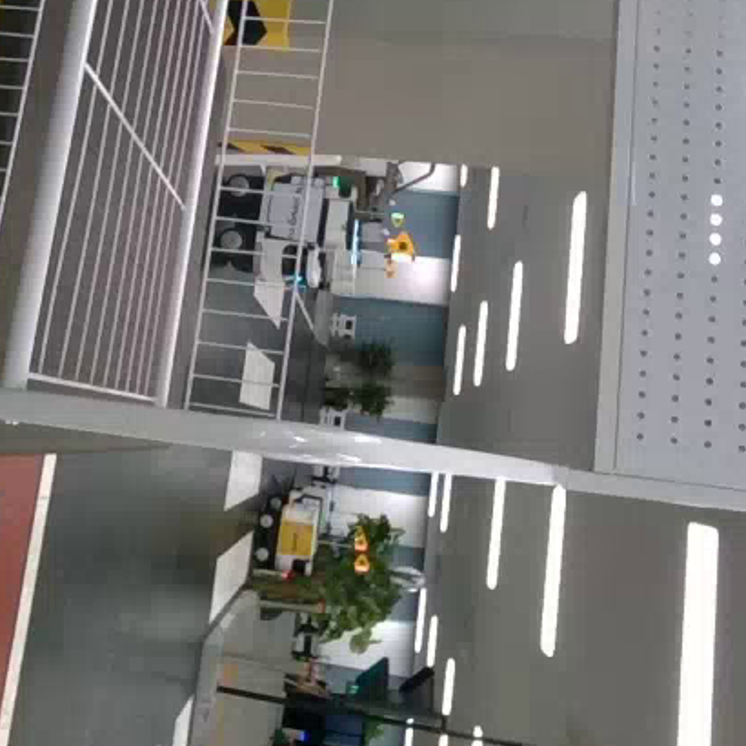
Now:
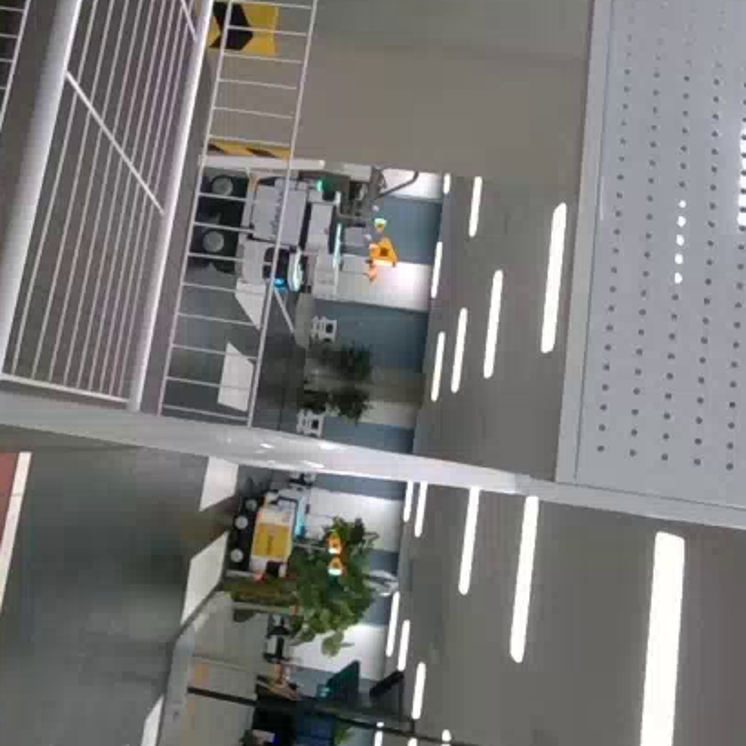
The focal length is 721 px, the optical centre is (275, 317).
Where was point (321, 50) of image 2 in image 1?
[338, 44]
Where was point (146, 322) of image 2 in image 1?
[171, 320]
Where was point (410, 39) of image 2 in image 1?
[425, 29]
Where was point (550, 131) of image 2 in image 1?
[570, 118]
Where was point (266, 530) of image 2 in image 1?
[291, 528]
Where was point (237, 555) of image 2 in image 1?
[263, 554]
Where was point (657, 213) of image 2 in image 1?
[692, 193]
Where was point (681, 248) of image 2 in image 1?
[718, 228]
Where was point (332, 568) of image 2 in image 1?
[358, 565]
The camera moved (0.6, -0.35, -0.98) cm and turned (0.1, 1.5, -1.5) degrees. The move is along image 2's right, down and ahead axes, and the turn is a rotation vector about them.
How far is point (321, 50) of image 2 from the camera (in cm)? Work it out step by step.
In image 1: (338, 44)
Lens distortion: small
With the camera's turn undone = (338, 44) rotated by (-0.1, -1.5, 1.5) degrees = (326, 47)
Parallax in x = 326 - 321 = 5 px, too small to triangulate
Estimated depth ≈ 179.0 cm
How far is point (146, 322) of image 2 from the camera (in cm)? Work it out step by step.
In image 1: (171, 320)
Lens distortion: small
With the camera's turn undone = (171, 320) rotated by (-0.1, -1.5, 1.5) degrees = (152, 318)
Parallax in x = 152 - 146 = 6 px, too small to triangulate
Estimated depth ≈ 59.0 cm
